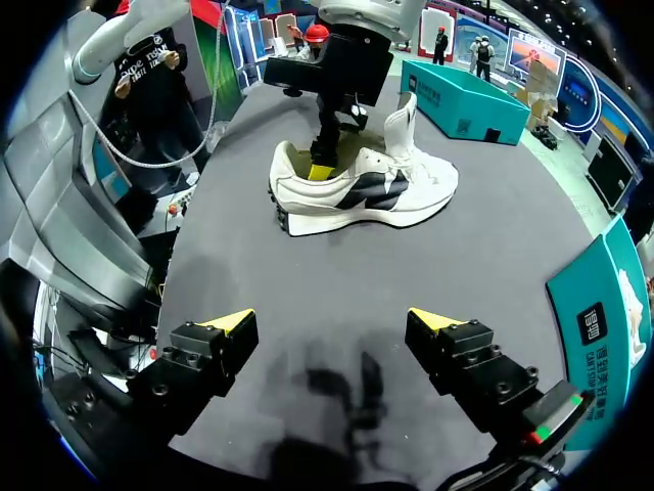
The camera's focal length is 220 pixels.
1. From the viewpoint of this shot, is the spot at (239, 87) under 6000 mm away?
yep
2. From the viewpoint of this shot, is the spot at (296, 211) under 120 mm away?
nope
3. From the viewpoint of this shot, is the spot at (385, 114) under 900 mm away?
yep
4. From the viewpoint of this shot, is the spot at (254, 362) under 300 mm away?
yep
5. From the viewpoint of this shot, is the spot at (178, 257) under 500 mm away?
yep
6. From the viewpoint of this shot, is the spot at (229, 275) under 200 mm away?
nope
